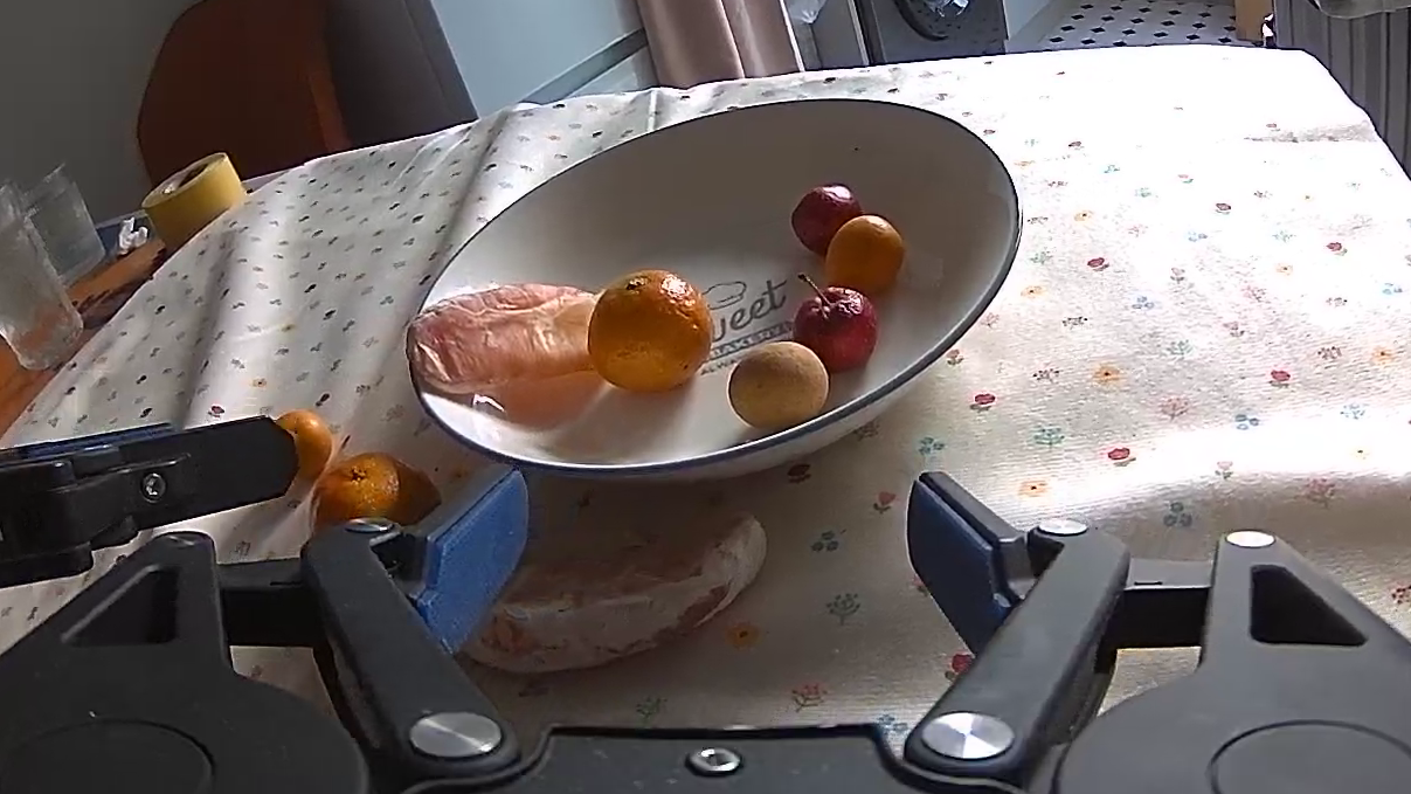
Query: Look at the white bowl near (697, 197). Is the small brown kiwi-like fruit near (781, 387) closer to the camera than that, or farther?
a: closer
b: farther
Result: a
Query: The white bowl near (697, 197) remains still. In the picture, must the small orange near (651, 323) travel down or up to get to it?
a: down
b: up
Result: b
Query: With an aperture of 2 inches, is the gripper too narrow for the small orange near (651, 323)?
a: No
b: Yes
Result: a
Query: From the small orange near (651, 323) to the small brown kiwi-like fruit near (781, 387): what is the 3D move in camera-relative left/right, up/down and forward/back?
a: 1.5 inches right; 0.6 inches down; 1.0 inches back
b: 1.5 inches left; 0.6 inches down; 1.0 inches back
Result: a
